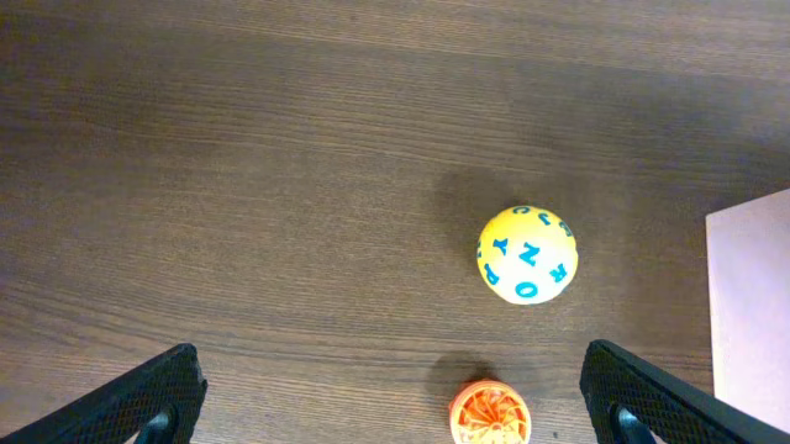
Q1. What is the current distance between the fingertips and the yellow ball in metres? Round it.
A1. 0.17

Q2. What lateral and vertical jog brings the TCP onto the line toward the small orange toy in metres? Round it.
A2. 0.06 to the right, 0.15 down

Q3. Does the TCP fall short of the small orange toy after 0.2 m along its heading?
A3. No.

